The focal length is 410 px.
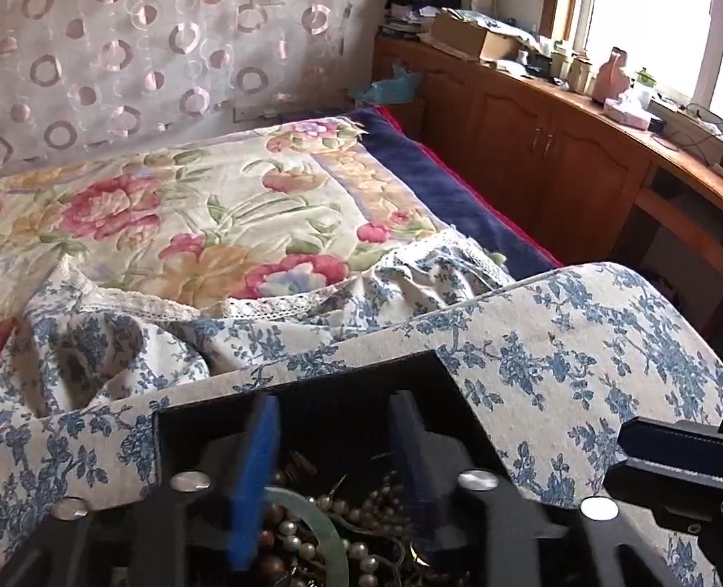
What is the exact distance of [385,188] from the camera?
0.987 meters

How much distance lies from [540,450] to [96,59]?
192.4cm

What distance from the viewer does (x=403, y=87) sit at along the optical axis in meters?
1.626

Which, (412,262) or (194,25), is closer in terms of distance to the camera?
(412,262)

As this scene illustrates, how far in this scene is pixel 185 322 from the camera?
51.6 cm

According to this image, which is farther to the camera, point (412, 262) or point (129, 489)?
point (412, 262)

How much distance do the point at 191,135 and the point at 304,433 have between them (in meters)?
1.914

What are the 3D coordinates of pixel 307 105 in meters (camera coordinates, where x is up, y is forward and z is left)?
(0.946, 1.893, 0.259)

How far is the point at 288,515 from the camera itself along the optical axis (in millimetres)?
152

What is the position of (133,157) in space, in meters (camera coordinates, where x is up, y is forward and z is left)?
(0.400, 1.008, 0.650)

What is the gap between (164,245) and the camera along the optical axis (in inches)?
29.02

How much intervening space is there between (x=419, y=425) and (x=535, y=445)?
147 mm

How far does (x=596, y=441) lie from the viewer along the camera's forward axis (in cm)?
21.2

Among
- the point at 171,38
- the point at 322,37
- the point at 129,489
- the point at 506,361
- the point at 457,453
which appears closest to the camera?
the point at 457,453

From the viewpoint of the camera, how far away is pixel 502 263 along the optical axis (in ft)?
2.629

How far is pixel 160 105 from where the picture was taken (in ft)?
5.083

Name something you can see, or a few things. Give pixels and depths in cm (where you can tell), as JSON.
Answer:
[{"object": "black open box", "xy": [436, 381], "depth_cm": 17.7}, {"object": "pale green jade bangle", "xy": [338, 579]}]

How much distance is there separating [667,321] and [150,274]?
29.75 inches
